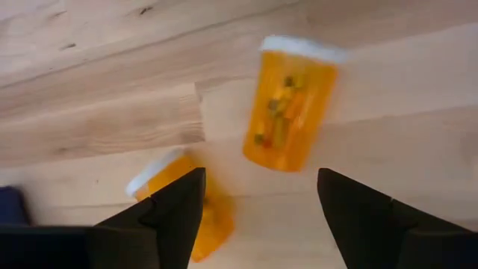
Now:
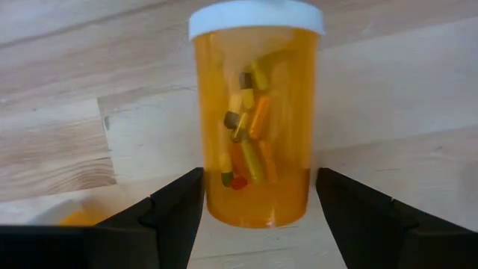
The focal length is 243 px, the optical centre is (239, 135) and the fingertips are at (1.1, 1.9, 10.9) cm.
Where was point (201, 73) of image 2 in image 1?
[262, 74]
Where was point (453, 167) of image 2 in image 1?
[453, 137]
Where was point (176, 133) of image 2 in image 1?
[247, 107]
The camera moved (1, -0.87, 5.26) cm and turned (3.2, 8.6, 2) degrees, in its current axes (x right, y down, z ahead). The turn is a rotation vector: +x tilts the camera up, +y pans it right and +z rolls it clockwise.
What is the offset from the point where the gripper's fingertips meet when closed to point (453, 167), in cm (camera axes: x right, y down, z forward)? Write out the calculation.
In image 1: (453, 137)
Lens distortion: small
Corrected for the turn = (453, 137) rotated by (-3.2, -8.6, -2) degrees = (396, 144)
Shift in x = 396 - 453 = -57 px
Pixels from centre = 396 - 239 = 157 px
Depth = (focal length × move right - pixels from centre × move ahead) / shift = (243 × 1 - 157 × 5.26) / (-57) = (243 - 825.82) / (-57) = -582.82 / (-57) = 10.2 cm
Right of the camera = (x - centre x) × depth / focal length = (453 - 239) × 10.2 / 243 = 9.0 cm
Down from the camera = (y - centre y) × depth / focal length = (167 - 135) × 10.2 / 243 = 1.3 cm
From the fingertips = (right, down, depth) - fingertips = (9.0, 1.3, 10.2) - (1.1, 1.9, 10.9) = (7.9, -0.6, -0.7) cm
Would closing now pinch that exact spot? no
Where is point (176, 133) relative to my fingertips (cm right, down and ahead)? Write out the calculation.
In image 1: (247, 107)
Lens distortion: small
Corrected for the turn = (247, 107) rotated by (-3.2, -8.6, -2) degrees = (210, 121)
Shift in x = 210 - 176 = 34 px
Pixels from centre = 210 - 239 = -29 px
Depth = (focal length × move right - pixels from centre × move ahead) / shift = (243 × 1 - (-29) × 5.26) / 34 = (243 - (-152.54)) / 34 = 395.54 / 34 = 11.6 cm
Right of the camera = (x - centre x) × depth / focal length = (176 - 239) × 11.6 / 243 = -3.0 cm
Down from the camera = (y - centre y) × depth / focal length = (133 - 135) × 11.6 / 243 = -0.1 cm
From the fingertips = (right, down, depth) - fingertips = (-3.0, -0.1, 11.6) - (1.1, 1.9, 10.9) = (-4.1, -2.0, 0.7) cm
Would closing now pinch that exact spot? maybe
